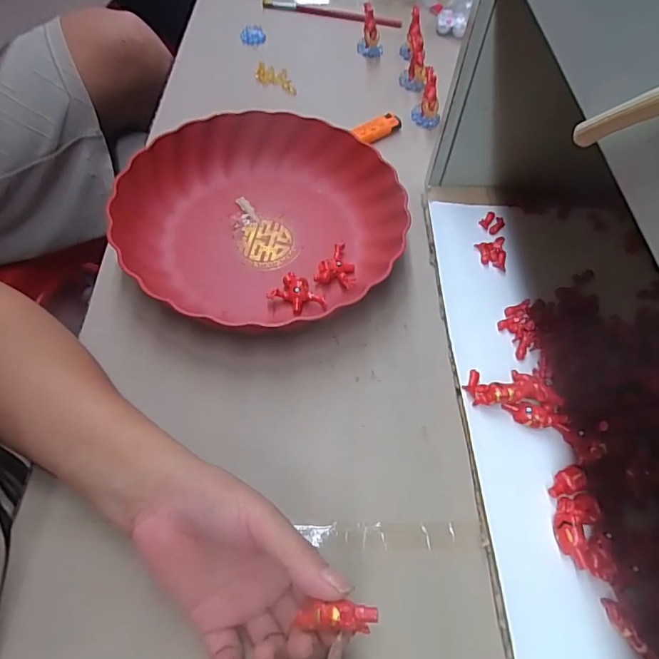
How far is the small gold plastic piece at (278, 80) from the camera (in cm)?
60.9
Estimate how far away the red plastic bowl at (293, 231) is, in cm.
44.2
